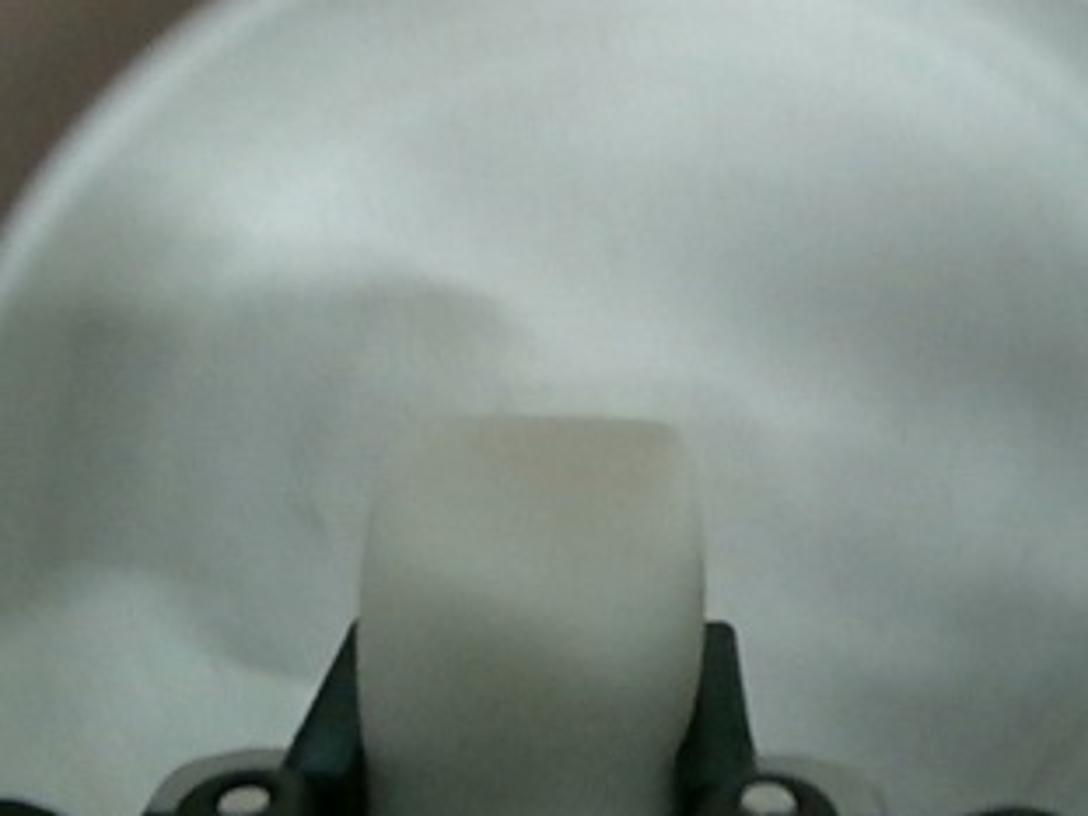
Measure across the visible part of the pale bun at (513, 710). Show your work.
Real span ≈ 3.1 cm
Edges: (362, 710), (690, 710)
Span in the image = 690 - 362 = 328 px
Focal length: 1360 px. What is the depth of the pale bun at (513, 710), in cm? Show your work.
Depth = focal length × real span / span in the image = 1360 × 3.1 / 328 = 12.9 cm
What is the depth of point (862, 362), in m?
0.196
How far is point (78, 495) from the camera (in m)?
0.178
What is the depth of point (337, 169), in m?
0.174
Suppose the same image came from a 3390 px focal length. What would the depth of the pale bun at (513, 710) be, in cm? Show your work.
Depth = focal length × real span / span in the image = 3390 × 3.1 / 328 = 32.0 cm
